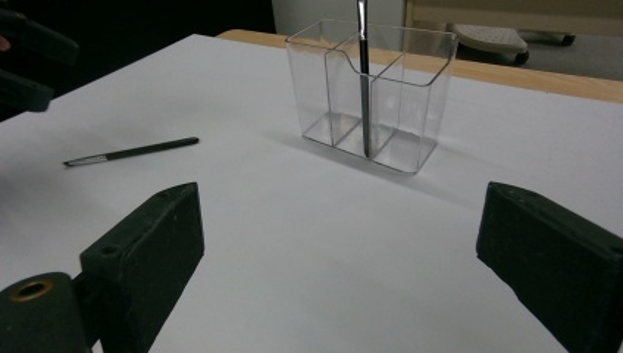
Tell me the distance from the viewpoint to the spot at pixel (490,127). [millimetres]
~314 millimeters

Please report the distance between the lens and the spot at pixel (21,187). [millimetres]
~328 millimeters

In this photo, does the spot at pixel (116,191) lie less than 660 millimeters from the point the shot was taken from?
Yes

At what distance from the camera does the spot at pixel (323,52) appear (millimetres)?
~252 millimeters

